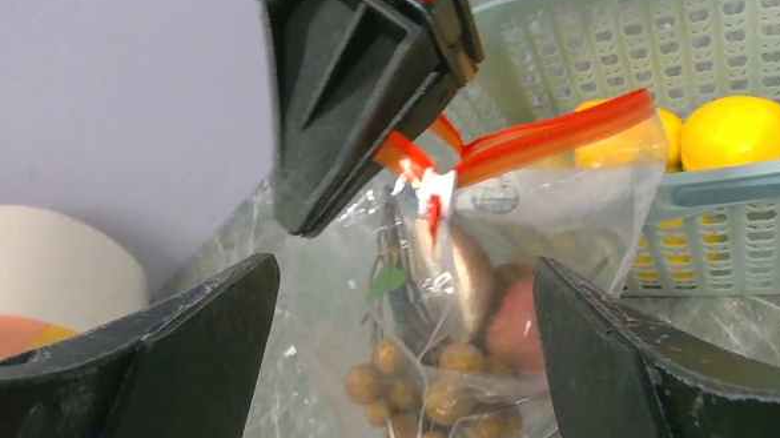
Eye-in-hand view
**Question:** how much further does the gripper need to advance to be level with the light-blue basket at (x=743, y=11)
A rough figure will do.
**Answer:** ~0.25 metres

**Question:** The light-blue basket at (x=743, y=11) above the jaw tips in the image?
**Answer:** yes

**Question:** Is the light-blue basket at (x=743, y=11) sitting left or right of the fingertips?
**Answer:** right

